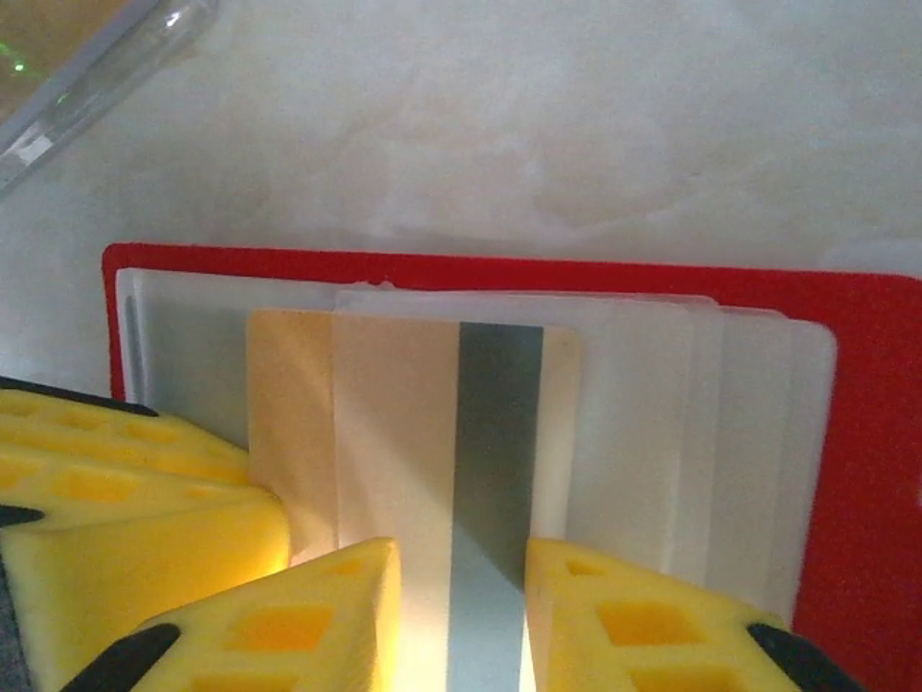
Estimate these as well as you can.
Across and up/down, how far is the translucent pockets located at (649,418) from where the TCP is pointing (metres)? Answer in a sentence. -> Translate 0.026 m to the right and 0.029 m up.
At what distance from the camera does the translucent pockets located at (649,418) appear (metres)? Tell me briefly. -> 0.080 m or so.
